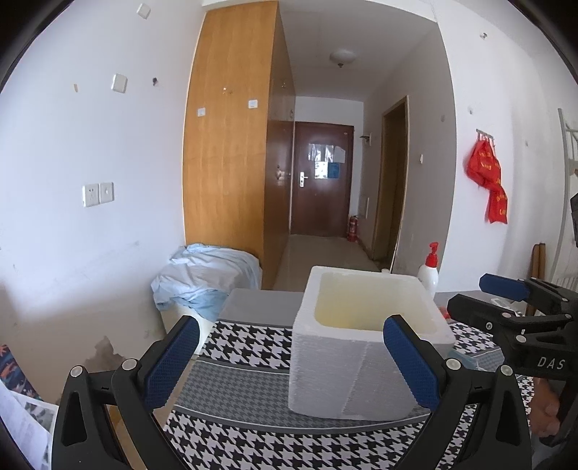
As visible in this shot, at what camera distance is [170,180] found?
122.0 centimetres

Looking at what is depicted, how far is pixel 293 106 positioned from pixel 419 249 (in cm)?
280.3

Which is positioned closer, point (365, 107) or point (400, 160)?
point (400, 160)

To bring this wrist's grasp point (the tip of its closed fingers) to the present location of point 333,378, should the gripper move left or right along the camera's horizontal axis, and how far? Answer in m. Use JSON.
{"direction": "right", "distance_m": 0.047}

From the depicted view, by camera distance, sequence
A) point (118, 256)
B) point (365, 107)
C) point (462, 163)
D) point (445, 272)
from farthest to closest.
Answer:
point (365, 107) > point (445, 272) > point (462, 163) > point (118, 256)

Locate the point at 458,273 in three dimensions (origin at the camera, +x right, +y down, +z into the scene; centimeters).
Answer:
(127.8, 17.0, 133.6)

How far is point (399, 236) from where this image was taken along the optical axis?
2104 mm

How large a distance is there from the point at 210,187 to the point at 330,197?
2.761 m

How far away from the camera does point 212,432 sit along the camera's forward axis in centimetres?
21.1

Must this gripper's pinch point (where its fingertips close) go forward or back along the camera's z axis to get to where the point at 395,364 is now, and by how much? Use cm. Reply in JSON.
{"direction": "forward", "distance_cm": 6.2}

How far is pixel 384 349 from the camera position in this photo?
0.189 meters

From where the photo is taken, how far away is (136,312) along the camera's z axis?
958 millimetres

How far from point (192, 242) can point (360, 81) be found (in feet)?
9.952

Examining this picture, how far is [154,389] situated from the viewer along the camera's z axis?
0.060 m

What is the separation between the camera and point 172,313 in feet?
3.598

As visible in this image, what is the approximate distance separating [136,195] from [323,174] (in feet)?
10.685

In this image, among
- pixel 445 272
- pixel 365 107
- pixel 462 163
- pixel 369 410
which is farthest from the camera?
pixel 365 107

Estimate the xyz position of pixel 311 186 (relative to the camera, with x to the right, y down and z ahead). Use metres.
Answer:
(0.370, -1.129, 3.761)

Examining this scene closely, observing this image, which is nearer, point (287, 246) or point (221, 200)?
point (221, 200)

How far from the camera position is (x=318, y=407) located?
0.781 ft

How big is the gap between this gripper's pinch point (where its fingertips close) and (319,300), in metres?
0.149

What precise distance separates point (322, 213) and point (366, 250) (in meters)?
1.102

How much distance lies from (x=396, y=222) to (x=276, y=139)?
1601mm

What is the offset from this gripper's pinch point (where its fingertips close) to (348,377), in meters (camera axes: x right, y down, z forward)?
(0.063, 0.102, 0.078)

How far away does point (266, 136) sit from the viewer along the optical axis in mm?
1258

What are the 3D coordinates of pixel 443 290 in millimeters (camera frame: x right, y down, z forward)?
(1161, 297, 1390)

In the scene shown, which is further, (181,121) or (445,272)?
(445,272)
